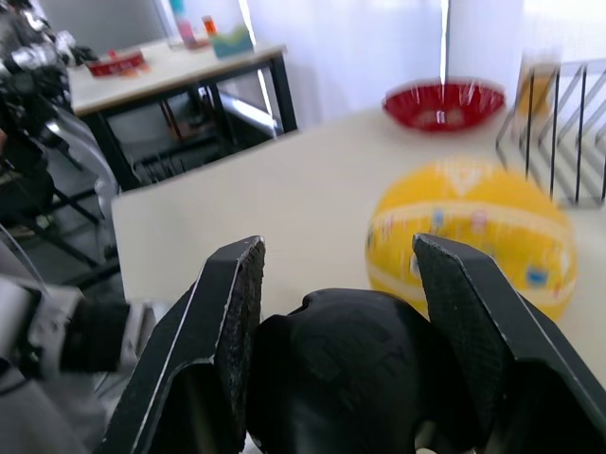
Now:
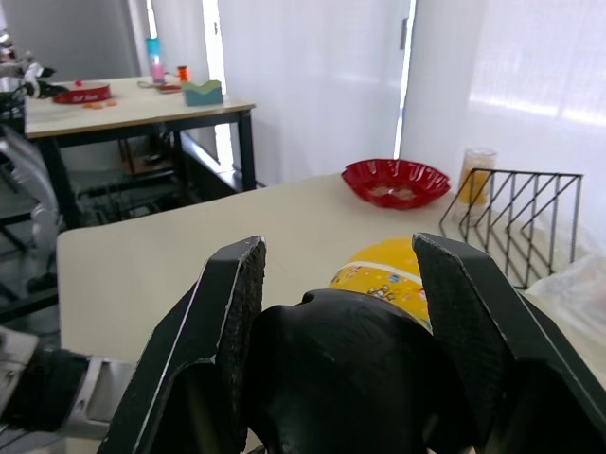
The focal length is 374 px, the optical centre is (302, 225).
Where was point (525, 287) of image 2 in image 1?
[601, 202]
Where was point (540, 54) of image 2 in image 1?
out of view
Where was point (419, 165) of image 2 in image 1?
[469, 87]
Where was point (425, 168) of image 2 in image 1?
[476, 89]
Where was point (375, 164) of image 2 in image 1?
[419, 92]
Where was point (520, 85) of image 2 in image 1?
out of view
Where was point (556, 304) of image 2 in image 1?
out of view
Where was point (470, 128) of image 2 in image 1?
[528, 29]
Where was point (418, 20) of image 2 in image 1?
out of view
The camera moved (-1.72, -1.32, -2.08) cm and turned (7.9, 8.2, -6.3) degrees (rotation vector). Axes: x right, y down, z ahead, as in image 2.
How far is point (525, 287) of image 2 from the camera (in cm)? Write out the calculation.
In image 1: (601, 202)
Lens distortion: too large to triangulate
Depth ≈ 54.8 cm
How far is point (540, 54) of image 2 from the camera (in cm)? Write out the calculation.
In image 1: out of view, so can't triangulate
Depth ≈ 74.3 cm
